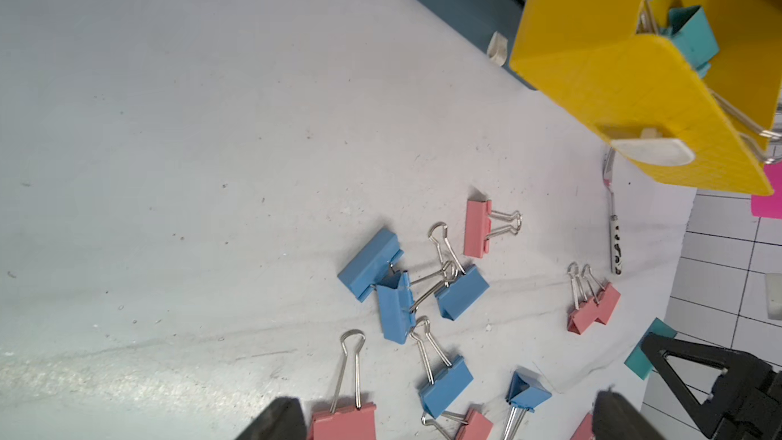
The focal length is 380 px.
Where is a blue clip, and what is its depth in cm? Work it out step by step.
Position in the image: (367, 270)
Edges: (349, 289), (397, 239)
Apparent size = sqrt((397 - 349)^2 + (289 - 239)^2) = 69 px
Physical size: about 5.1 cm
Distance = focal length * physical size / apparent size = 380 * 5.1 / 69 = 28.1 cm
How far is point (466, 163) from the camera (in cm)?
36.5
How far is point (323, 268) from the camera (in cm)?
28.4
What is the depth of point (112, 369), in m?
0.212
